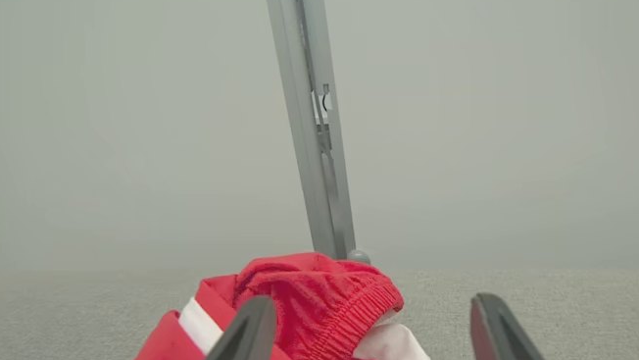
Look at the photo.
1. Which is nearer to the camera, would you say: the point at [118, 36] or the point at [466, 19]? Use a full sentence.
Looking at the point at [118, 36] and the point at [466, 19], what sits nearer the lens is the point at [466, 19].
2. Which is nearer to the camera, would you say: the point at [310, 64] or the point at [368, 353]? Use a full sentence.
Looking at the point at [310, 64] and the point at [368, 353], what sits nearer the lens is the point at [368, 353].
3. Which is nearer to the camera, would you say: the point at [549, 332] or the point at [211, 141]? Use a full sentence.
Looking at the point at [549, 332] and the point at [211, 141], what sits nearer the lens is the point at [549, 332].
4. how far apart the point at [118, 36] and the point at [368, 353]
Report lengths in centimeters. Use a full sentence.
The actual distance between the point at [118, 36] and the point at [368, 353] is close to 71.4 cm.
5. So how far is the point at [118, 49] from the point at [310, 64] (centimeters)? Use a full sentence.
In the real scene, the point at [118, 49] and the point at [310, 64] are separated by 29.7 cm, point to point.
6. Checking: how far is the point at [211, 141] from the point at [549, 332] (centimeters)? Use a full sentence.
A string stretched from the point at [211, 141] to the point at [549, 332] would measure 61.0 cm.
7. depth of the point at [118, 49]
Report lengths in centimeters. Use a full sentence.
The image puts the point at [118, 49] at a depth of 79.6 cm.
